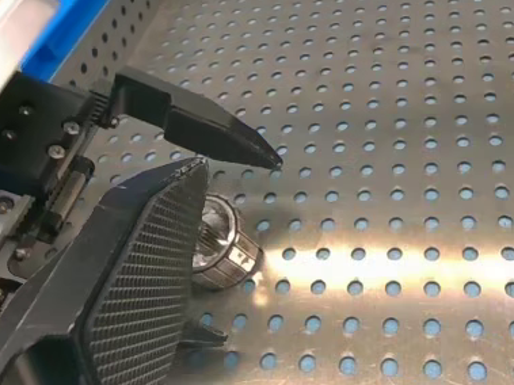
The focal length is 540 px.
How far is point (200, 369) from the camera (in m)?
0.205
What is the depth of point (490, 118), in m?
0.269
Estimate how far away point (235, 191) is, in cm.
26.2
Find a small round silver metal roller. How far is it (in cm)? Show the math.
Pixel: (228, 255)
Opposite edges: (220, 288), (237, 209)
Span in the image = √((237 - 220)² + (288 - 209)²) = 81 px
Real span ≈ 3.4 cm
Distance from the camera = focal length · real span / span in the image = 540 · 3.4 / 81 = 22.7 cm
